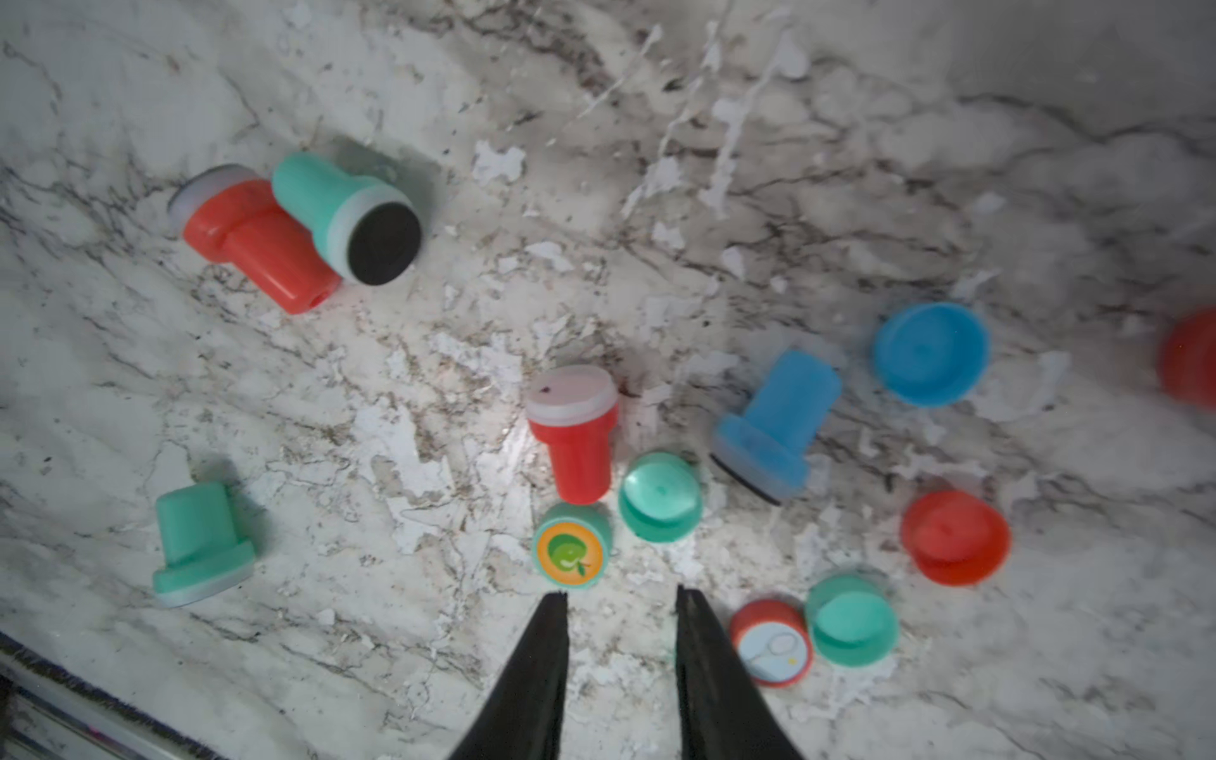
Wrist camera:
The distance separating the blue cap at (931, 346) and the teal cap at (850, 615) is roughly 0.08 m.
